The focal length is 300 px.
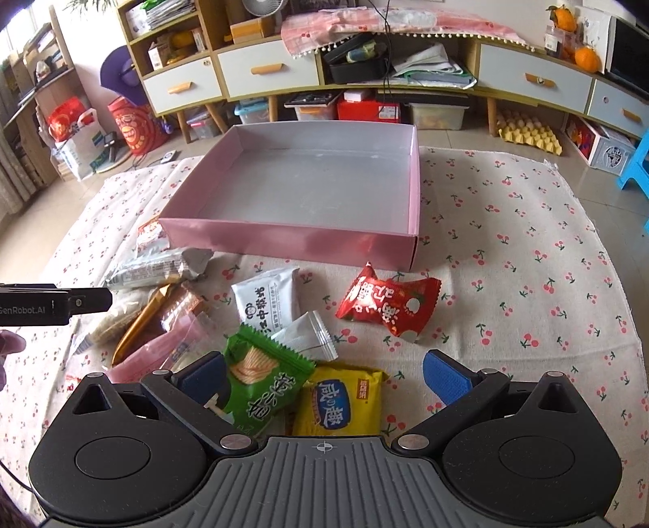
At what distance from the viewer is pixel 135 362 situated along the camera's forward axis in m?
0.188

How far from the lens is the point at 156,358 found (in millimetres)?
192

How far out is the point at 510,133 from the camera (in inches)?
35.45

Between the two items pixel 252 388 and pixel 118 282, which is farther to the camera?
pixel 118 282

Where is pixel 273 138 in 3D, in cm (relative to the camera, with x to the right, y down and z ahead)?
(-7.2, -19.5, 38.3)

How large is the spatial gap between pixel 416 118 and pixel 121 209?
1.000 metres

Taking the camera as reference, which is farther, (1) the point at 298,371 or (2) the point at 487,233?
(2) the point at 487,233

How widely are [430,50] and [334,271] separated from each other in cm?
98.1

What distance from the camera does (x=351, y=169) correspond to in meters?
0.352

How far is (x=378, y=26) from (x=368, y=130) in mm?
710

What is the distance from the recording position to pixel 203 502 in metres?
0.038

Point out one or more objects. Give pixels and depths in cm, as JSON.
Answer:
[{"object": "pink box", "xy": [292, 240], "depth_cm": 25.5}, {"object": "green packet", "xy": [264, 378], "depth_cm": 16.6}]

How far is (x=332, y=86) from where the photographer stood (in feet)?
2.988

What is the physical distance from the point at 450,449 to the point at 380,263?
0.694ft

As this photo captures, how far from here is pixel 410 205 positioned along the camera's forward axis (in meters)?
0.294

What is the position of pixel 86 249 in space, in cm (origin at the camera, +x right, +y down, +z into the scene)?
(-35.8, -4.5, 34.7)

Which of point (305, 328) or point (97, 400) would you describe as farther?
point (305, 328)

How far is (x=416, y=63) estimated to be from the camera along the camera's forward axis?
0.800 m
